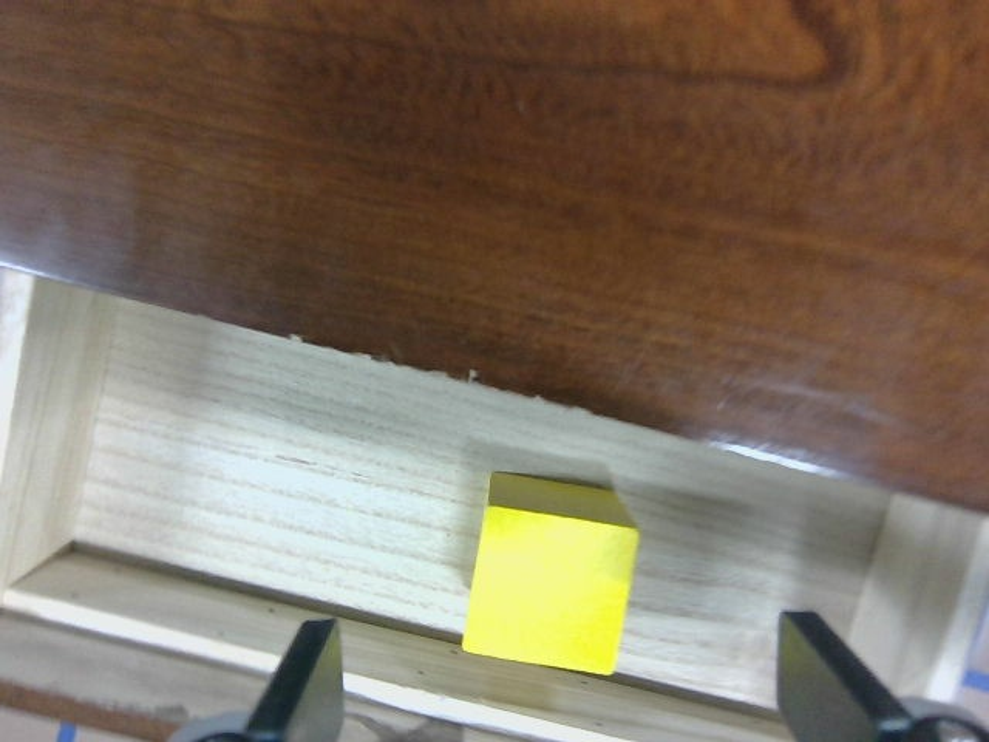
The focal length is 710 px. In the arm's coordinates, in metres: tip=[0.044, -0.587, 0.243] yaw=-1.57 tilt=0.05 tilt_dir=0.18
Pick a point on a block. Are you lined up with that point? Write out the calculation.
Block: pixel (553, 565)
Spot straight below the gripper: (538, 533)
Offset right in the picture ≈ 0.006 m
Offset up in the picture ≈ -0.011 m
Picture right, in the arm's axes = (cos(yaw), sin(yaw)) = (cos(-1.57), sin(-1.57)) = (0.001, -1.000)
Picture up, in the arm's axes = (-sin(yaw), cos(yaw)) = (1.000, 0.001)
Move = offset right · picture right + offset up · picture up = 0.006 · (0.001, -1.000) + (-0.011) · (1.000, 0.001) = (-0.011, -0.006) m
Goal = tip + move = (0.044, -0.587) + (-0.011, -0.006) = (0.033, -0.593) m
Length of the move = √((-0.011)² + (-0.006)²) = 0.013 m
Lined up (within 0.02 m)? 0.013 < 0.02, so yes
